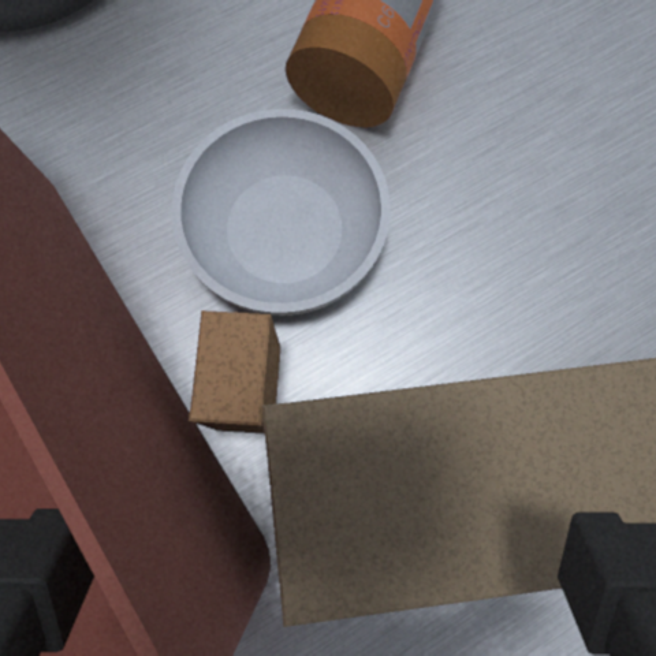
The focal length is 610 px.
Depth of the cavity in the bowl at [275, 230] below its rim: 21 mm
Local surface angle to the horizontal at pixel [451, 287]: 0°
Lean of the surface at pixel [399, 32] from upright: 45°
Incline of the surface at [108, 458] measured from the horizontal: 90°
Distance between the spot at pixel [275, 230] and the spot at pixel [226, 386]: 86 mm
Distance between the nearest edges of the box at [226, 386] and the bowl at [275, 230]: 8 mm
